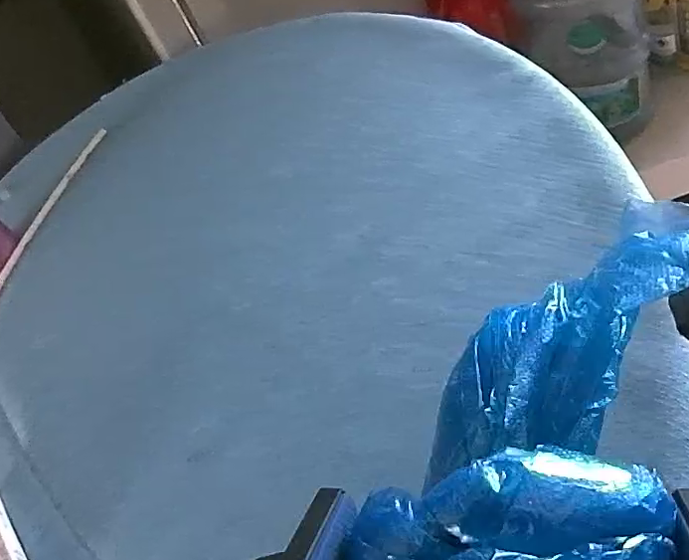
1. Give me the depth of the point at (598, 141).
Approximately 29.0 cm
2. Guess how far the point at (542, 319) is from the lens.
Approximately 11.6 cm
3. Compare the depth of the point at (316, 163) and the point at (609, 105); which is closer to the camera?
The point at (316, 163)
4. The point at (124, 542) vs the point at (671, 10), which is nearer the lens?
The point at (124, 542)
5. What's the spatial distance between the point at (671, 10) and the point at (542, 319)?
Approximately 126.9 cm
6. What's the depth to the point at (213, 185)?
Approximately 41.7 cm
